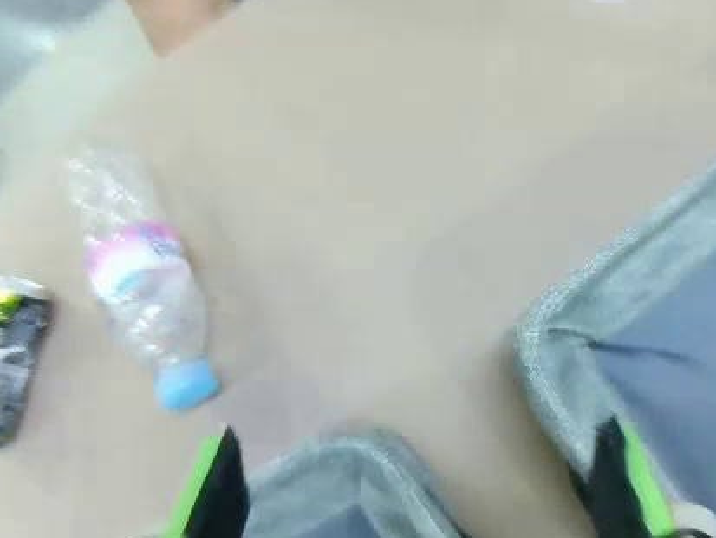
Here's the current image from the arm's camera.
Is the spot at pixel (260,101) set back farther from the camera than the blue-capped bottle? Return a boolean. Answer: true
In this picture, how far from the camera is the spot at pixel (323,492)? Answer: 320mm
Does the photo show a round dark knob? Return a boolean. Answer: false
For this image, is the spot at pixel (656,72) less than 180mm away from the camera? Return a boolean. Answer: false
